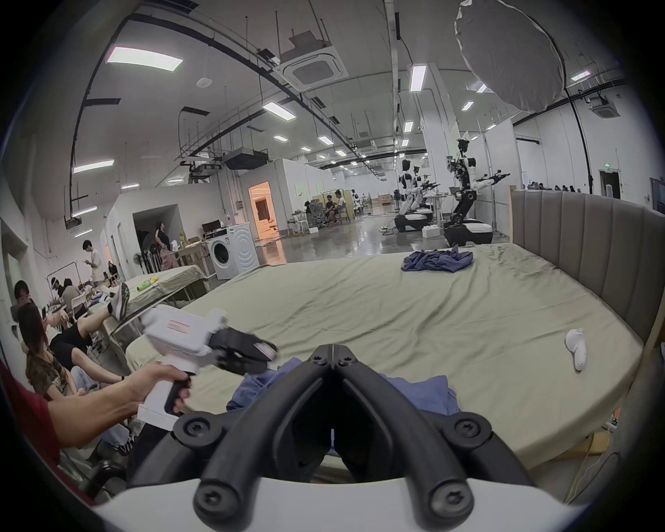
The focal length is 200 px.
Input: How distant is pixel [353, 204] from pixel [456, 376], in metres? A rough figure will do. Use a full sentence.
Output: Between pixel [456, 376] and pixel [353, 204], the distance is 7.50 metres.
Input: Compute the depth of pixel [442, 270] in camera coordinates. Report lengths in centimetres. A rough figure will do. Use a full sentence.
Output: Seen from the camera, pixel [442, 270] lies at a depth of 81 centimetres.
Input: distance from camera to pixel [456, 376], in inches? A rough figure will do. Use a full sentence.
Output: The distance between the lens and pixel [456, 376] is 12 inches.
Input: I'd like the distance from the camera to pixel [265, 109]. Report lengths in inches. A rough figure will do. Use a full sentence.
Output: Pixel [265, 109] is at a depth of 134 inches.
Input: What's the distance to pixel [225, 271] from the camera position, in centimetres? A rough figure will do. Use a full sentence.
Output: From the viewpoint of this photo, pixel [225, 271] is 297 centimetres away.
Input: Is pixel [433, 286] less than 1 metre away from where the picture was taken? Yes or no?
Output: Yes
